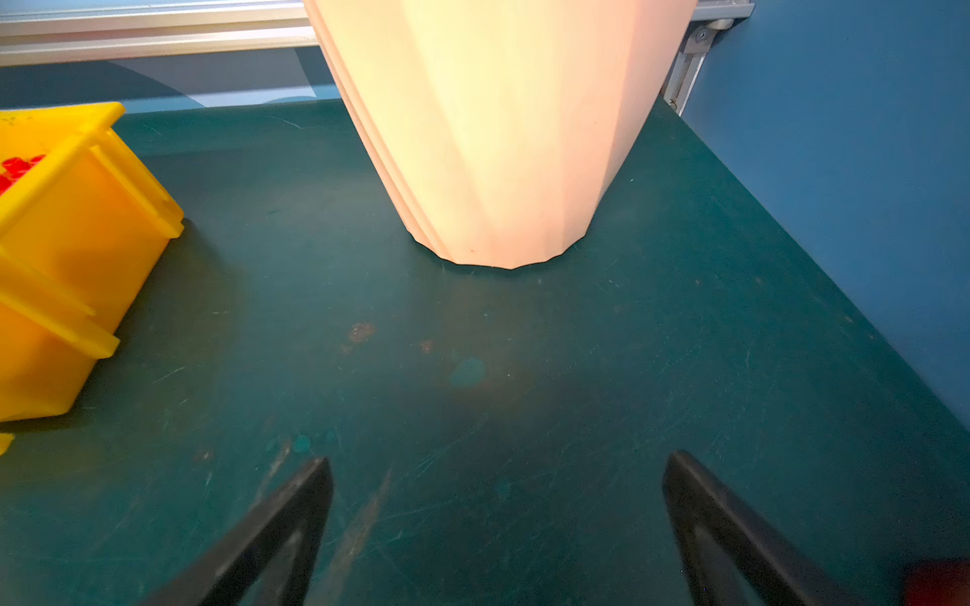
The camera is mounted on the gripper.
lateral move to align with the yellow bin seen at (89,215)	22.8 cm to the left
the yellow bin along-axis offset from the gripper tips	12.6 cm
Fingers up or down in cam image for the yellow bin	Up
